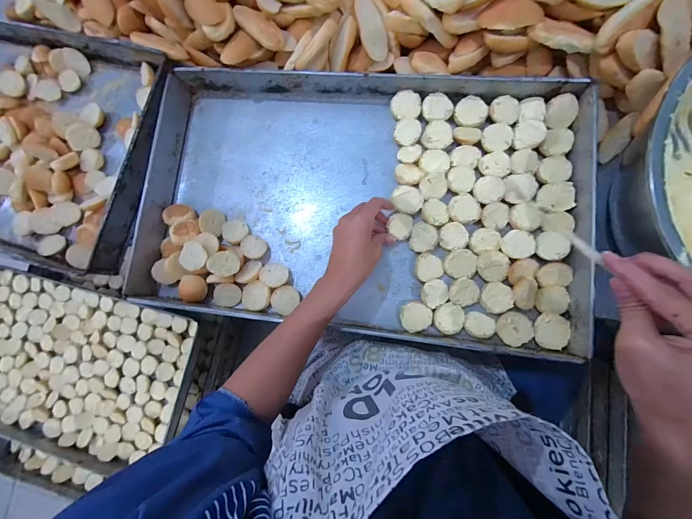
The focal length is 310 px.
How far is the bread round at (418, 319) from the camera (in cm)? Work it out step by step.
Edges: (399, 317), (432, 317)
Physical size: about 4.7 cm
Apparent size = 432 - 399 = 33 px
Distance from the camera = focal length * physical size / apparent size = 310 * 4.7 / 33 = 44.2 cm
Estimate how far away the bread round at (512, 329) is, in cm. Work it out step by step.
Edges: (495, 329), (533, 329)
Physical size: about 5.1 cm
Apparent size = 533 - 495 = 38 px
Distance from the camera = focal length * physical size / apparent size = 310 * 5.1 / 38 = 41.6 cm
